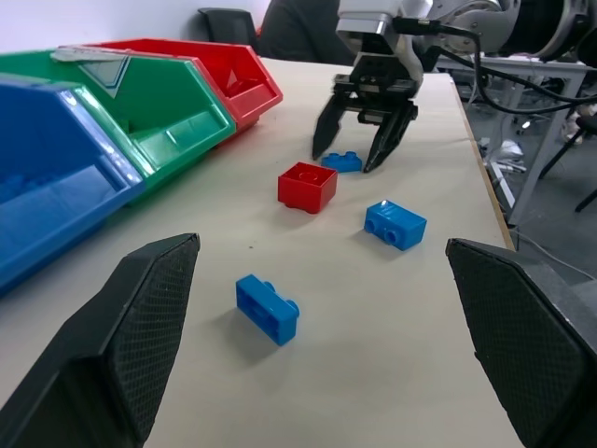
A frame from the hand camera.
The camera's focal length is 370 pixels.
the red block seen at x=308, y=186 width, estimated: 4.1 centimetres
the red block seen at x=308, y=186 distance from lens: 24.6 centimetres
depth to the small blue block seen at x=349, y=162: 30.3 centimetres
distance the blue bin seen at x=67, y=177 to the red block seen at x=308, y=186: 13.8 centimetres
